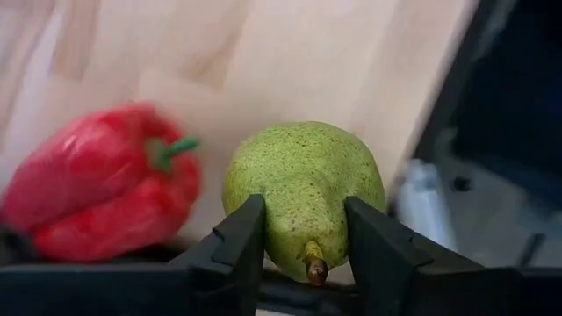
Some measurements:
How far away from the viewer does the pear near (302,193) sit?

Its depth is about 10 centimetres.

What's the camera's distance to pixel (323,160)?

Roughly 12 centimetres.

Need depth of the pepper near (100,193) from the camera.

Roughly 12 centimetres from the viewpoint.

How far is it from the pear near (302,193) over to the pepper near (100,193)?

That's roughly 8 centimetres.

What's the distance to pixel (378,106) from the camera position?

Close to 20 centimetres.

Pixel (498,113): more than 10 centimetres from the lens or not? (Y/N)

Y

